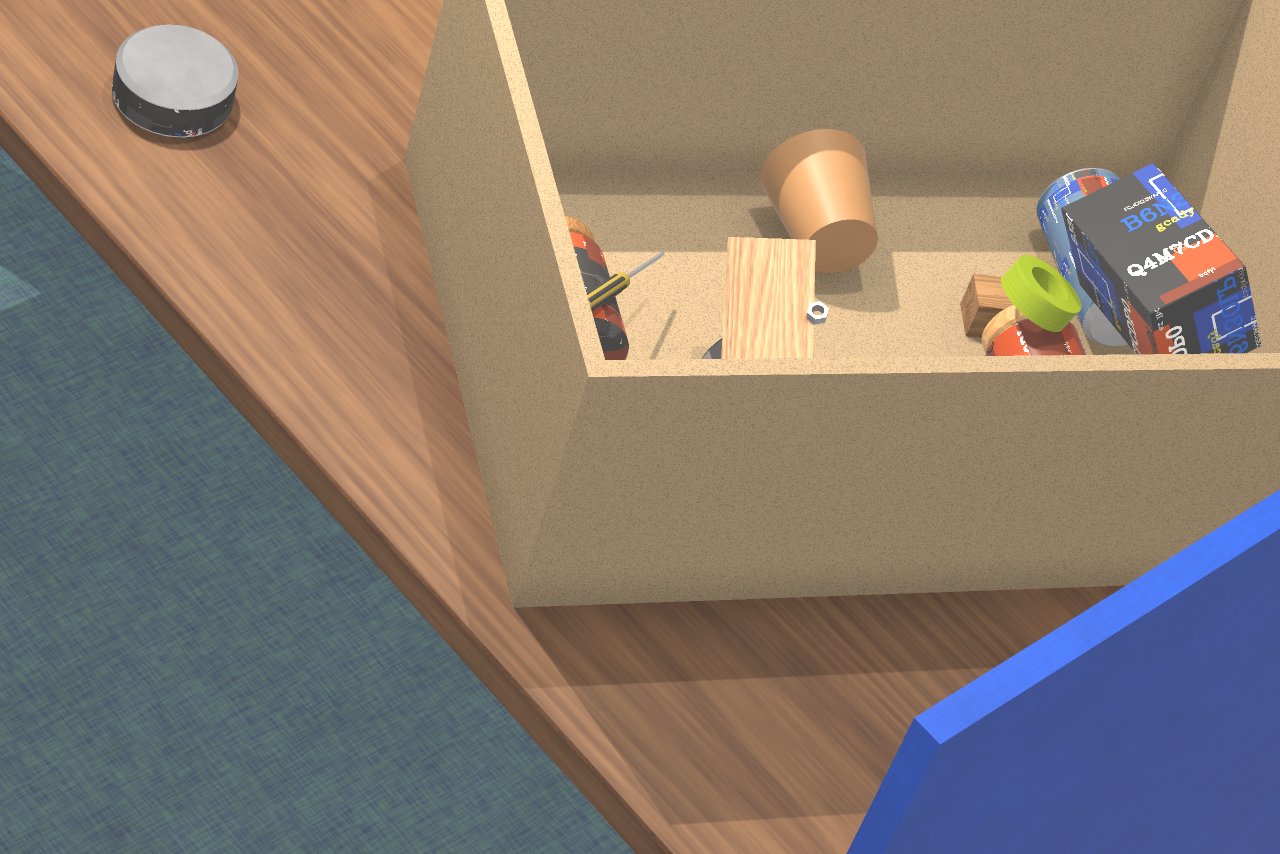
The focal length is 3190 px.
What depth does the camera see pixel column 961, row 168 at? 238 centimeters.
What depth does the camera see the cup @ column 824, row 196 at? 223 centimeters.
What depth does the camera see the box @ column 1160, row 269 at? 213 centimeters.
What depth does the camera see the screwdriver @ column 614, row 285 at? 211 centimeters.
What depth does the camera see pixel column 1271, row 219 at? 227 centimeters.
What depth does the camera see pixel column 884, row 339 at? 225 centimeters.
